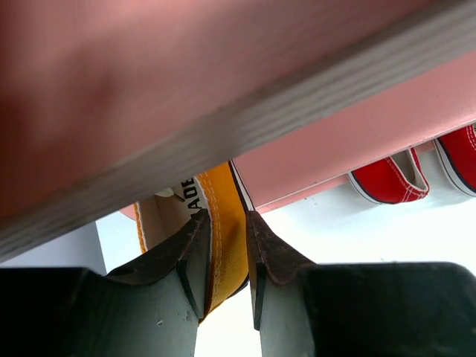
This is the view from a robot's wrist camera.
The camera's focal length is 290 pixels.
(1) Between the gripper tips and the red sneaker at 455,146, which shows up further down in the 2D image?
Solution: The gripper tips.
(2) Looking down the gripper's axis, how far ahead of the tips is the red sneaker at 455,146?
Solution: About 10.9cm.
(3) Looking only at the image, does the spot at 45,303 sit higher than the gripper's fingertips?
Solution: No.
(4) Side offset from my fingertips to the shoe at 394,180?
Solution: 14.8cm right.
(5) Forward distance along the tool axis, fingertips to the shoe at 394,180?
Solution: About 8.6cm.
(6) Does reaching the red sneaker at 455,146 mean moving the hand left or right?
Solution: Right.
